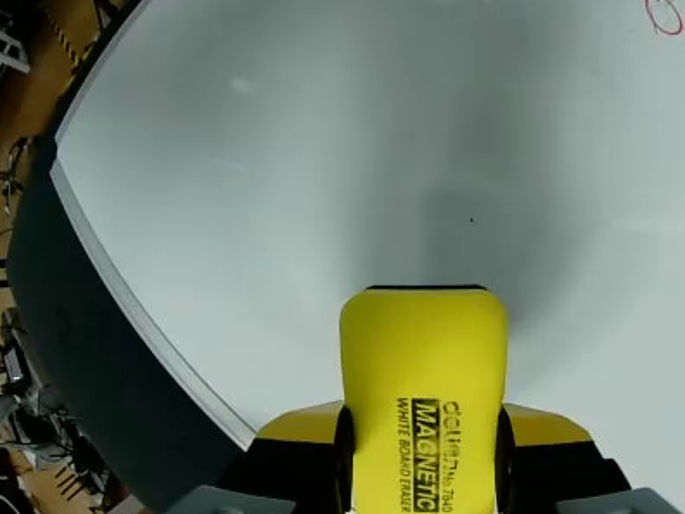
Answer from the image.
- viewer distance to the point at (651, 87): 0.12 m
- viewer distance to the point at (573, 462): 0.06 m
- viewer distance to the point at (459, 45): 0.15 m
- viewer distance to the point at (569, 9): 0.13 m
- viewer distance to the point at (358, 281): 0.17 m
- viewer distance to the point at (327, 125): 0.17 m
